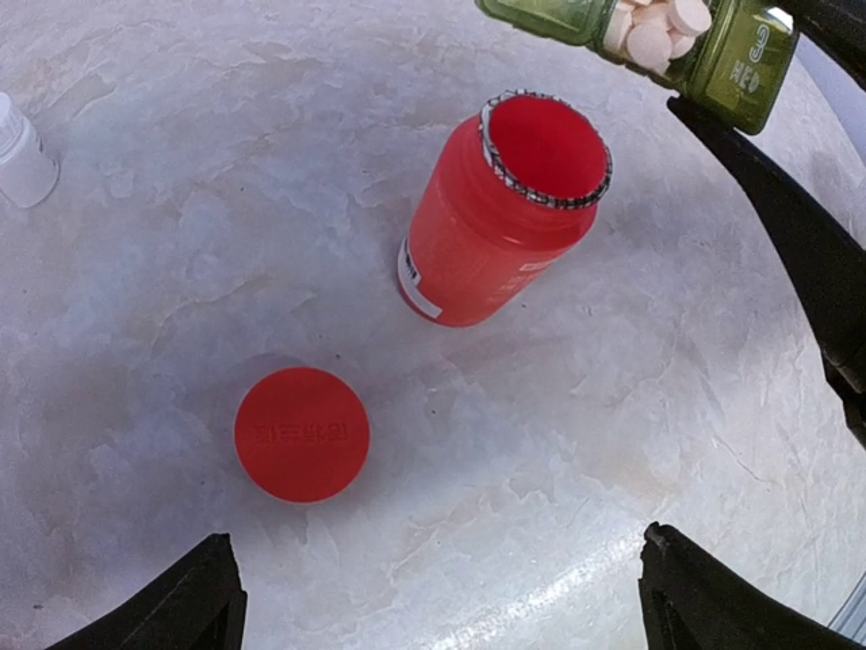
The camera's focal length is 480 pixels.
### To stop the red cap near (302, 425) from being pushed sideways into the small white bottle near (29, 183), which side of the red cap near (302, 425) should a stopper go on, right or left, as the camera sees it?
left

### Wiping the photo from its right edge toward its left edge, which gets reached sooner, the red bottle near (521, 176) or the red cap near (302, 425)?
the red bottle

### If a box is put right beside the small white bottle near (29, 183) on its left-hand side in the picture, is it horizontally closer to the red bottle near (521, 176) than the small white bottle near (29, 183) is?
no

